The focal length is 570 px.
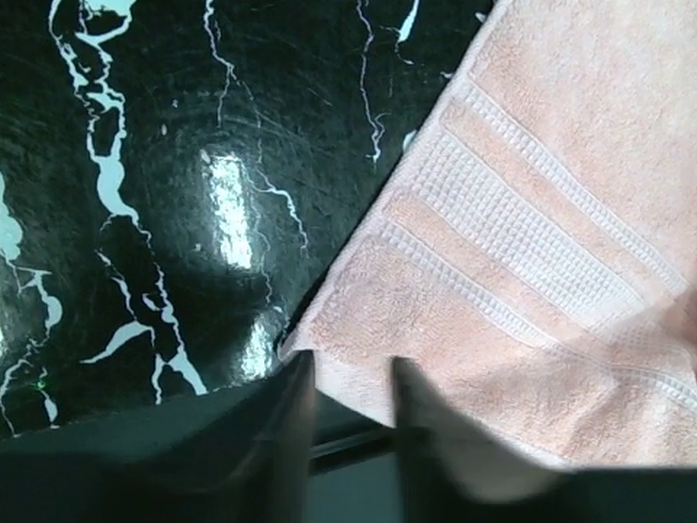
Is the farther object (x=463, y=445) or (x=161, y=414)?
(x=161, y=414)

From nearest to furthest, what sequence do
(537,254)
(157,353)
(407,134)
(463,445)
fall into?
(463,445)
(157,353)
(407,134)
(537,254)

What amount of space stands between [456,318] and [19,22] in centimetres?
18.0

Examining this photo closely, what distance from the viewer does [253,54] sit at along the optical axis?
19.4 cm

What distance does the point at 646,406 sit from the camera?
28.0cm

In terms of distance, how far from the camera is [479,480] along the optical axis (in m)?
0.07

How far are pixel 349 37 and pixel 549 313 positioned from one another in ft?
0.48

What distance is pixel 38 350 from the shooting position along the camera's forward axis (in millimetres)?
179

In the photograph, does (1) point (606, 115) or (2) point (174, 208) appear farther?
(1) point (606, 115)

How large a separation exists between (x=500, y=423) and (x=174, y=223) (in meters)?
0.16

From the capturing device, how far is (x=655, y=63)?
26.0 cm

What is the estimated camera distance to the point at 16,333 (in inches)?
6.95

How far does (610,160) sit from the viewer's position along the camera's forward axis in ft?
0.84

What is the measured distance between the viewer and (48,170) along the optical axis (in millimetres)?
175

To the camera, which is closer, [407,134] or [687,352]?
[407,134]

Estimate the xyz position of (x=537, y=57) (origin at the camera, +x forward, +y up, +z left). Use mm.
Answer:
(235, 83, -78)

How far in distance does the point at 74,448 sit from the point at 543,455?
200 mm

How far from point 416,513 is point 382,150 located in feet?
0.49

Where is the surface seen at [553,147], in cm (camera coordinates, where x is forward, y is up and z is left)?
(24.3, 4.9, -8.8)

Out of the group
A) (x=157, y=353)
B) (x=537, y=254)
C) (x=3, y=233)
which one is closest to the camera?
(x=3, y=233)

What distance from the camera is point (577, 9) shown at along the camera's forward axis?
0.786 ft

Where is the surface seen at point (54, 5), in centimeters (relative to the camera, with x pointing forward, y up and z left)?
(17.2, 7.5, 8.6)

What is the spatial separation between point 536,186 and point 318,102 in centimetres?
10.1
